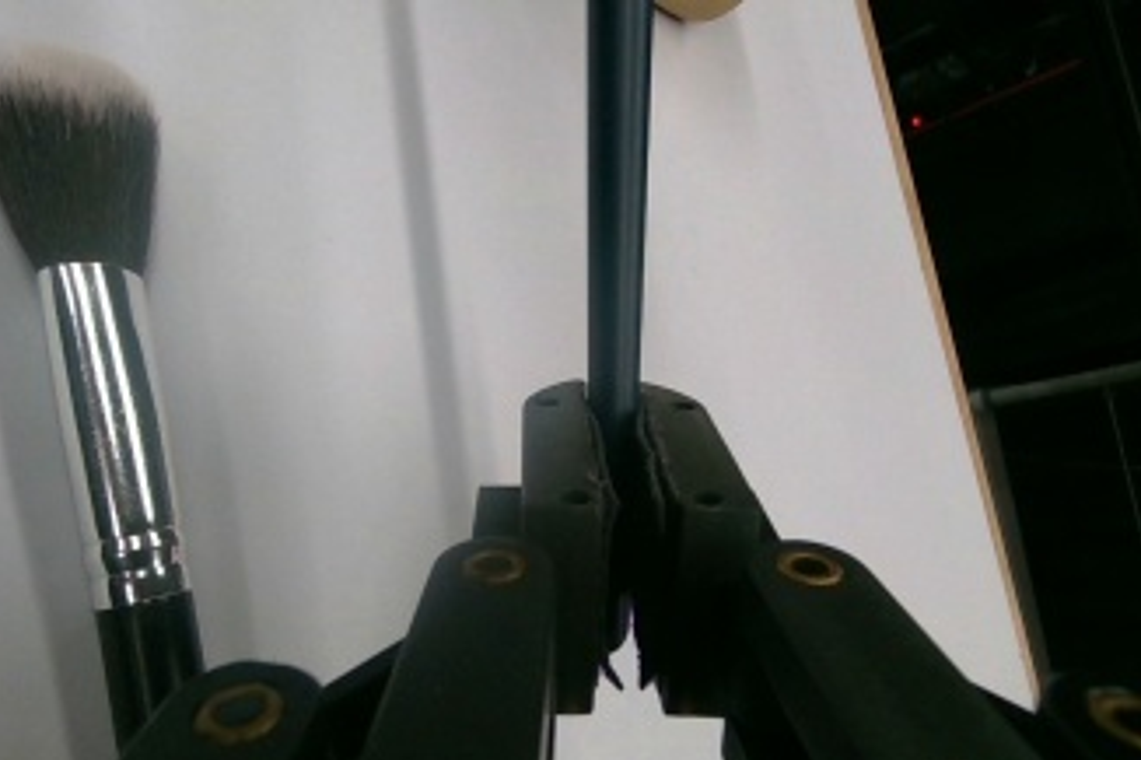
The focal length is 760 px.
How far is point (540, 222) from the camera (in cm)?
19.0
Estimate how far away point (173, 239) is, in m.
0.124
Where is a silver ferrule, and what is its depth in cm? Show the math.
Pixel: (92, 288)
Edges: (88, 263), (139, 603)
Span in the image = √((139 − 88)² + (603 − 263)²) = 344 px
Real span ≈ 4.6 cm
Depth = focal length × real span / span in the image = 760 × 4.6 / 344 = 10.2 cm
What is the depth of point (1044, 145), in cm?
159.4
